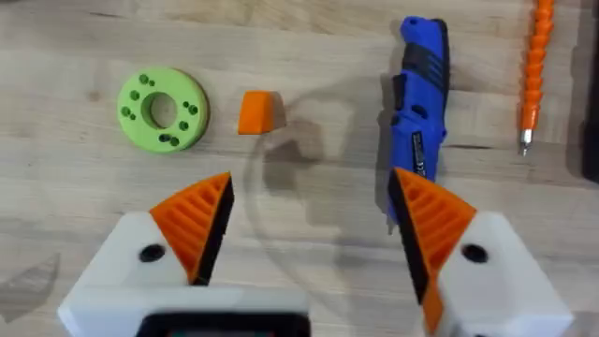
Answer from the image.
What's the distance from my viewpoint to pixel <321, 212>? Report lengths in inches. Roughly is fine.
15 in
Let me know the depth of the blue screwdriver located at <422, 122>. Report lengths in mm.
324 mm
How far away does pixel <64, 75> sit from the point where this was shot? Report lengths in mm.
365 mm
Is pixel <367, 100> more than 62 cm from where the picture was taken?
no
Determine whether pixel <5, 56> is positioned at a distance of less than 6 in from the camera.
no
